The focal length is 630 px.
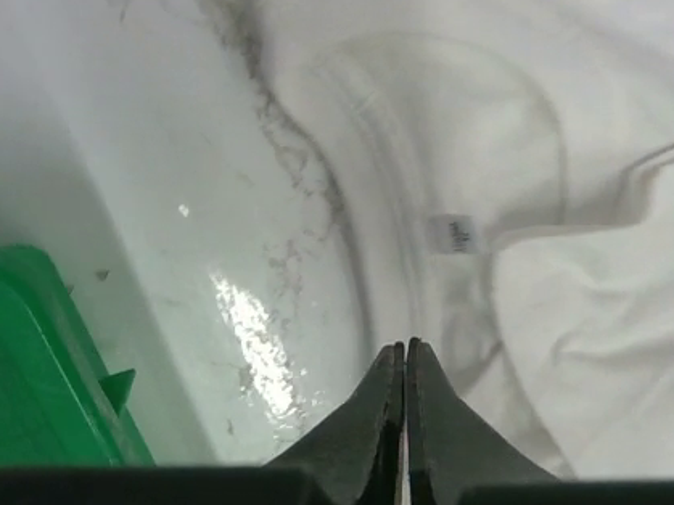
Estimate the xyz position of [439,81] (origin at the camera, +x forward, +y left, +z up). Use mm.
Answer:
(212, -35, 58)

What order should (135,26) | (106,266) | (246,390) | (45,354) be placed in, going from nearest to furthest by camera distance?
(45,354), (135,26), (106,266), (246,390)

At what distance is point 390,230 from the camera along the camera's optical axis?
226mm

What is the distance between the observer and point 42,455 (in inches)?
9.07

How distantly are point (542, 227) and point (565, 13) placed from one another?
3.00 inches

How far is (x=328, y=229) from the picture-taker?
22.3 cm

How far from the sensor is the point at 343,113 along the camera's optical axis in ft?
0.694

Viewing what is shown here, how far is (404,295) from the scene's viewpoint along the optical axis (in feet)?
0.770

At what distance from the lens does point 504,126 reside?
0.220 meters

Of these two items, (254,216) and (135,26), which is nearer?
(135,26)

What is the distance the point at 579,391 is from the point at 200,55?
0.199 meters

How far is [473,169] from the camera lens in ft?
0.733

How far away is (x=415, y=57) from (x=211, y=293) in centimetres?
10.6

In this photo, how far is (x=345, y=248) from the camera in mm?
226

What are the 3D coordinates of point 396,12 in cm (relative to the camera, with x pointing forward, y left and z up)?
(20.4, -1.9, 7.7)

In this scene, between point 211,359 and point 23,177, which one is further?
point 211,359

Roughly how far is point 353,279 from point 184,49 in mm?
93

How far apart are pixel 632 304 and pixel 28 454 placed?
0.237 m

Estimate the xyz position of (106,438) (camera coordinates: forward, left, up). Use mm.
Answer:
(167, 59, -48)

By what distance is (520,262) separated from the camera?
0.238 meters

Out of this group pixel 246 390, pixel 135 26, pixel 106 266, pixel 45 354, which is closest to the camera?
pixel 45 354

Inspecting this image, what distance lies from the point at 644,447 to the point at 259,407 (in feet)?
0.594

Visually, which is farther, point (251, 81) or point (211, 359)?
point (211, 359)
